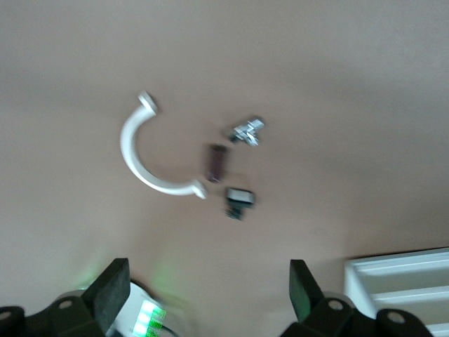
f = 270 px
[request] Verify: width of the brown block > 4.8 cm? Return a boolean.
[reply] false
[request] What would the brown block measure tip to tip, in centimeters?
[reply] 6.7
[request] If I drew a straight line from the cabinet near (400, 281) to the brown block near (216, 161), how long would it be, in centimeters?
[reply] 48.7
